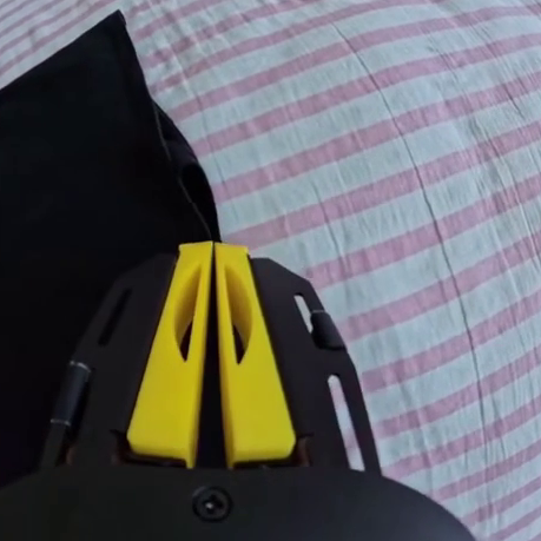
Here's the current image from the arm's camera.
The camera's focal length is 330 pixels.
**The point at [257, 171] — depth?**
That's 296 mm.

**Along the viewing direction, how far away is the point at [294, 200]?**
Roughly 293 mm from the viewpoint.

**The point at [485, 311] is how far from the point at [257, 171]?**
About 252 mm, straight-line.

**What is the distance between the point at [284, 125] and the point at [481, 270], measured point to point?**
Somewhere around 231 mm.

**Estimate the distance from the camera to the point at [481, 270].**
The depth is 285 mm.

